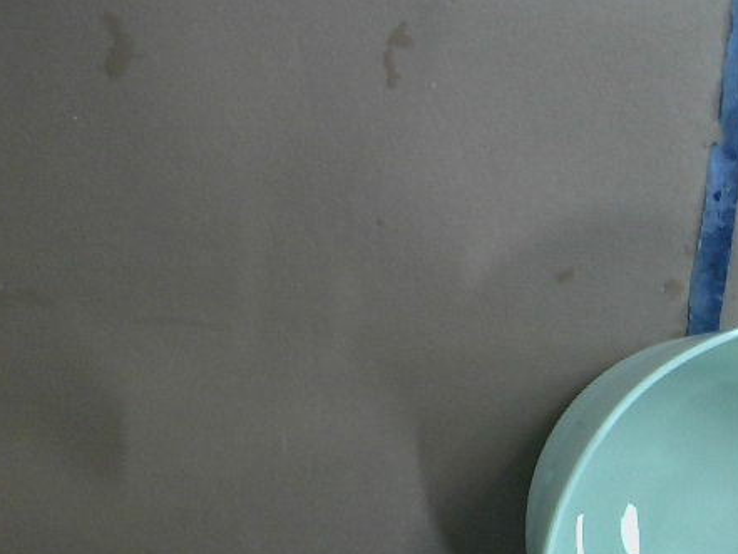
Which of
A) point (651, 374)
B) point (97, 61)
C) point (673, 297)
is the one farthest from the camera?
point (673, 297)

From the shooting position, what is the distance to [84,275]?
0.635ft

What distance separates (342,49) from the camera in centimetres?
19.7

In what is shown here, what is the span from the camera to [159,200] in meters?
0.19

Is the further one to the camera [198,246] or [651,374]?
[198,246]

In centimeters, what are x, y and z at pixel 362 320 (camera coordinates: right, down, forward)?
(-0.2, 1.1, 20.2)

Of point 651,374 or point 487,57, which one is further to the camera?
point 487,57

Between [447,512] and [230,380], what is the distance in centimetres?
6.8

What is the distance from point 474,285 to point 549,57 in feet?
0.21

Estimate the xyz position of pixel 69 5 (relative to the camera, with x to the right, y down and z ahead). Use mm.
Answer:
(-73, -66, 189)

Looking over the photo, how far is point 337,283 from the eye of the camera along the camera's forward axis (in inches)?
7.91

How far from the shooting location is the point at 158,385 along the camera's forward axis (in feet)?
0.65

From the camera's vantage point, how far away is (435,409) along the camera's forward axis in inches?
8.12

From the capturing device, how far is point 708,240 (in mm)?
212

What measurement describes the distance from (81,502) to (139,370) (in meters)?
0.04

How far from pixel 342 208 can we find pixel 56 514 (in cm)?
10.5

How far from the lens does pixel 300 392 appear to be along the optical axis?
0.20m

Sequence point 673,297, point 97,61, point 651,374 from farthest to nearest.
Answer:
point 673,297, point 97,61, point 651,374

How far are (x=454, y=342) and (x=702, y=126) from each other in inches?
3.55

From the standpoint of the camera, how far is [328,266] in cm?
20.1

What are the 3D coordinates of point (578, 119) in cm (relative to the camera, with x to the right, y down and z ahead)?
(5.6, -4.2, 20.6)

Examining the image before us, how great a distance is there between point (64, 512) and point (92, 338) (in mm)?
44

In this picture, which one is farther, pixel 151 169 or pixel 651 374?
pixel 151 169
